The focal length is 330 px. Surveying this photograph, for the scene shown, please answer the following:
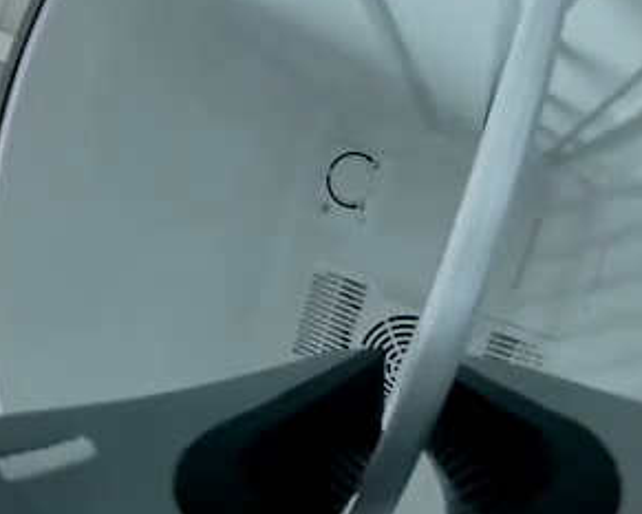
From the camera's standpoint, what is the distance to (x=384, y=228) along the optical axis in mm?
236

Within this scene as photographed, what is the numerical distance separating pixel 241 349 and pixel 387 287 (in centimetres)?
12.6

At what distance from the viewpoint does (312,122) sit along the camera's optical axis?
23.8 cm

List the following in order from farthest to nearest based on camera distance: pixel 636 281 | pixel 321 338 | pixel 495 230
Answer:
pixel 321 338
pixel 636 281
pixel 495 230

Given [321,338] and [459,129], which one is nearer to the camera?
[459,129]

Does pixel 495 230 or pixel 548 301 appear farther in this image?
pixel 548 301

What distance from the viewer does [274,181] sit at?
238 mm

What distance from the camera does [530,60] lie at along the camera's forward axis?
0.05 meters

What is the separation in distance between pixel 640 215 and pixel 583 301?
0.07 metres

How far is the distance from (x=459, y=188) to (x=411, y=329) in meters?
0.11

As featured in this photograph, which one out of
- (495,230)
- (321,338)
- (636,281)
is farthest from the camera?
(321,338)

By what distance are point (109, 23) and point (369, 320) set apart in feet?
0.76

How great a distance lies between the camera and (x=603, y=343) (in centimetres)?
18.7

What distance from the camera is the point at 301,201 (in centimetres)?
26.3

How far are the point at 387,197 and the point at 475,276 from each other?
18.1cm

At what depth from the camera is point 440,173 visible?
0.21m

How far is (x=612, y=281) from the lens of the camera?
17.9cm

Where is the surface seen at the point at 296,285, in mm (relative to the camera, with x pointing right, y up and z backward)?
(-20, -23, -274)

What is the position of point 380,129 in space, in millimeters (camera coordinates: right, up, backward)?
(41, 92, -224)

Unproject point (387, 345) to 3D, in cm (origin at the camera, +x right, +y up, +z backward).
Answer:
(4.7, -6.6, -24.4)

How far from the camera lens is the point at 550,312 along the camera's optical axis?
200 millimetres

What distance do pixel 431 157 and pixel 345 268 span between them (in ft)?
0.34
